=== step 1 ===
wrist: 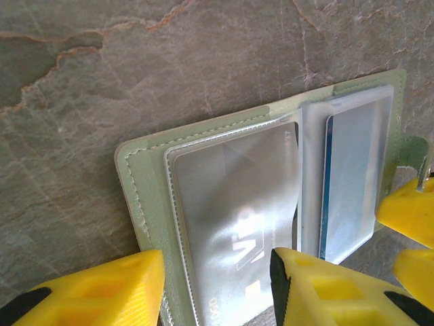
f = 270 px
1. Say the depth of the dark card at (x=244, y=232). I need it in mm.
about 108 millimeters
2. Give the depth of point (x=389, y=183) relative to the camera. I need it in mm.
about 173 millimeters
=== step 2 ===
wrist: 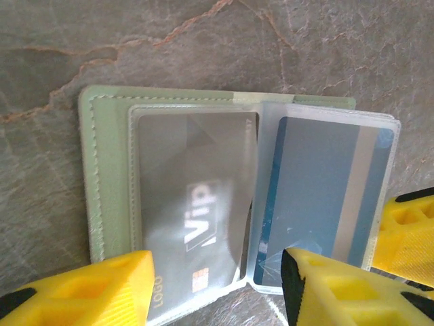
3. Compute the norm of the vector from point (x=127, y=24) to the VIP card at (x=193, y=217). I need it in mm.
about 74 millimeters
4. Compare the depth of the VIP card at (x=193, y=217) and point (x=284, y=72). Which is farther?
point (x=284, y=72)
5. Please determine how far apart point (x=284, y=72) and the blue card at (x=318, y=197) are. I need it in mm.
about 64 millimeters
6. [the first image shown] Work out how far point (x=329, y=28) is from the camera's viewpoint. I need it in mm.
about 114 millimeters
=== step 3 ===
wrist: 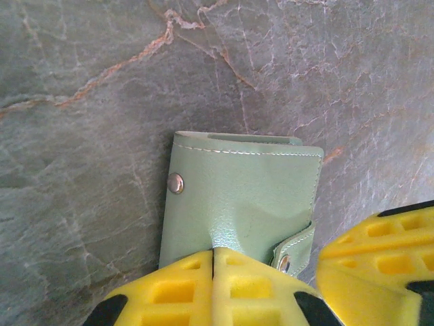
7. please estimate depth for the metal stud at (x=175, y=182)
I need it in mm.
about 83 millimeters
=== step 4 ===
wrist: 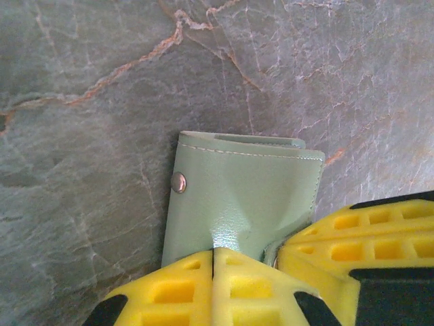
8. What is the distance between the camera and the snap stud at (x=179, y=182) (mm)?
about 83 millimeters
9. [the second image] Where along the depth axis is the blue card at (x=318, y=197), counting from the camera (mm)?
about 127 millimeters
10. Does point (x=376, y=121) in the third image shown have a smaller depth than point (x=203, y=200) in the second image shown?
no
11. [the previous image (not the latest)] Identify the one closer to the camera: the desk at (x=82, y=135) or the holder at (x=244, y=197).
the desk
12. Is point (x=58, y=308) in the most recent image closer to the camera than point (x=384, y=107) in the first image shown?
yes
